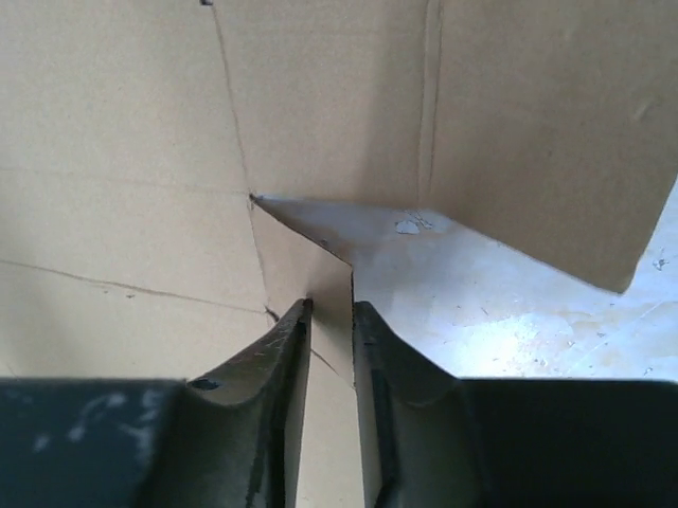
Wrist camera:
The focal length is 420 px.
Quick one: point (x=518, y=297) nearer the lens than point (x=76, y=266)?
Answer: Yes
how far is point (x=518, y=29) from point (x=163, y=85) in real life
(in centimeters)
Answer: Around 10.9 centimetres
How far into the scene is point (x=163, y=85), counting from the camera (centimeters)?
Answer: Around 13.8 centimetres
Depth reading at point (x=665, y=327) (centimeters)?
Answer: Around 13.2 centimetres
